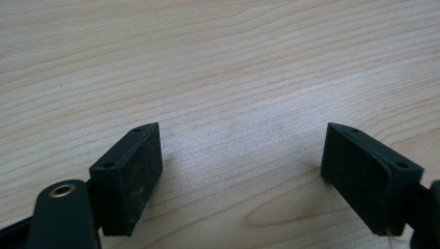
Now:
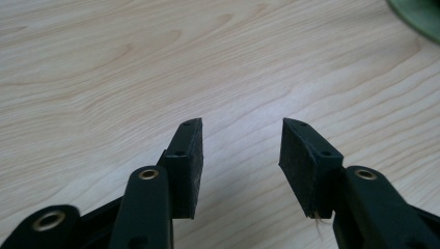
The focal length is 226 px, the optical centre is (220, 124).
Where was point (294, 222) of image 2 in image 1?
hidden
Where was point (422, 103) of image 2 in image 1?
out of view
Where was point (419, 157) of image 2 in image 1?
out of view
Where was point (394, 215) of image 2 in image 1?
on the gripper
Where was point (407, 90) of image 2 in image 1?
out of view
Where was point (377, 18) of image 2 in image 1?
out of view
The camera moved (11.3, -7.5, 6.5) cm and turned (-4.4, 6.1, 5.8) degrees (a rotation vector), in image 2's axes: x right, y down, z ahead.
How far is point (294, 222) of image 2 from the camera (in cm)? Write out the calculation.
Match in image 1: hidden, so can't triangulate
Depth ≈ 19.3 cm
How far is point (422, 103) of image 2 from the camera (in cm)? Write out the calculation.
Match in image 1: out of view, so can't triangulate
Depth ≈ 26.4 cm
